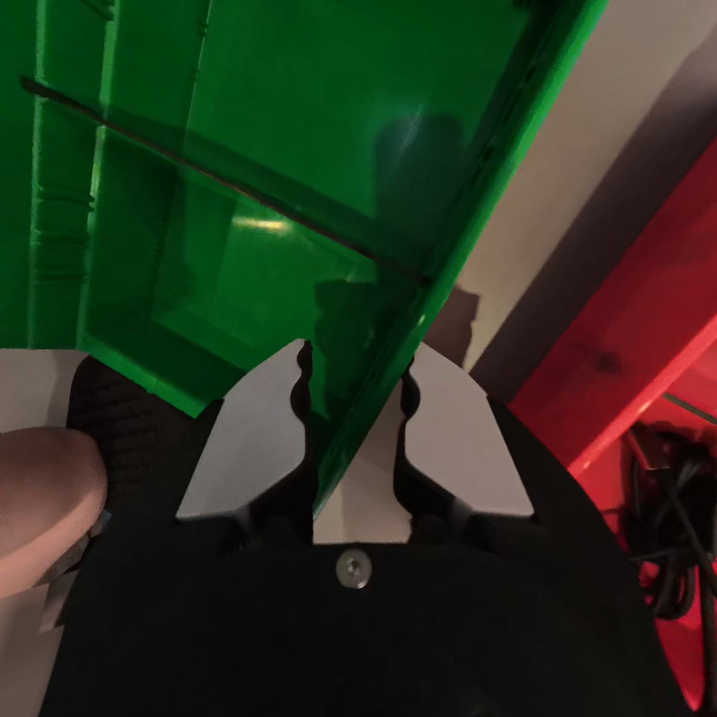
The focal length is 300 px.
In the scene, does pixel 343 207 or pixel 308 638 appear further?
pixel 343 207

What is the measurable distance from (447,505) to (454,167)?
178 millimetres

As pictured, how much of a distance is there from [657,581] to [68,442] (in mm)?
454

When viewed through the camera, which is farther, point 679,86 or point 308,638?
point 679,86

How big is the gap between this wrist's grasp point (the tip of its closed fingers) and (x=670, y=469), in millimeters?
182

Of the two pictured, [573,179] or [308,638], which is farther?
[573,179]

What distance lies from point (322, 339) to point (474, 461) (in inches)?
6.33

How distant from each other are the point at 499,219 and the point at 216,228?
0.189 meters

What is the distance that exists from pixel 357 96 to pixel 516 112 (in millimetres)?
117

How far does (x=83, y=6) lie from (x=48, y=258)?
0.397ft

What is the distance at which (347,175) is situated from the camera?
0.608ft

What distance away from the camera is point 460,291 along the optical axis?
0.187 m

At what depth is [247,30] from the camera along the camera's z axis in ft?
0.584

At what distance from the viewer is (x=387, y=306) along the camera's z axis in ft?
0.658

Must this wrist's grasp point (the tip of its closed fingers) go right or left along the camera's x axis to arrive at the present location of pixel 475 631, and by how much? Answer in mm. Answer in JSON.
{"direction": "right", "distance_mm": 18}

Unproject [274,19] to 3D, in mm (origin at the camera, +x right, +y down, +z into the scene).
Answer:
(-48, -195, 173)

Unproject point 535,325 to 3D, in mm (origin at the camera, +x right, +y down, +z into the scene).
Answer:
(107, -20, 181)

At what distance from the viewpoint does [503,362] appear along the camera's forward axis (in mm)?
192

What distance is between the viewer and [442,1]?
5.99 inches

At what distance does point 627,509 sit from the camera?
19.5 centimetres

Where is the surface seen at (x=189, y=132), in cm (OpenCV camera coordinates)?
(-11.4, -15.3, 20.3)

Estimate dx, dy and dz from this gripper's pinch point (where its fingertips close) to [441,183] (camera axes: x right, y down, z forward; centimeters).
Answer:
(5.0, -9.4, 2.8)

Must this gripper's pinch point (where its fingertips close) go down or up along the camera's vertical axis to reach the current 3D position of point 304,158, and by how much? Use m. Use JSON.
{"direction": "up", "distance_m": 0.119}

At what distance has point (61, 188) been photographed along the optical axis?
0.529ft

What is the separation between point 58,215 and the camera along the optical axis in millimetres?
166
